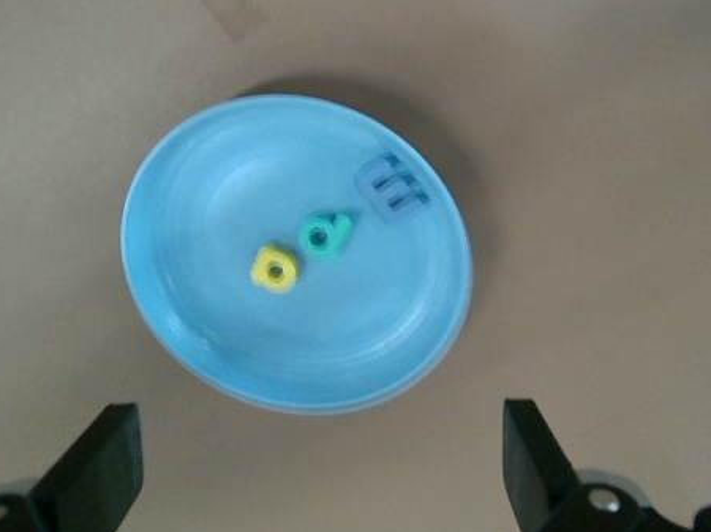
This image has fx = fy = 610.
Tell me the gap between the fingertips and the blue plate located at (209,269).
It's 0.220m.
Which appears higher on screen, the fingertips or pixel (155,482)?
The fingertips are higher in the image.
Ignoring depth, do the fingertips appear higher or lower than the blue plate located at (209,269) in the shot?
In the shot, the fingertips appear lower than the blue plate located at (209,269).
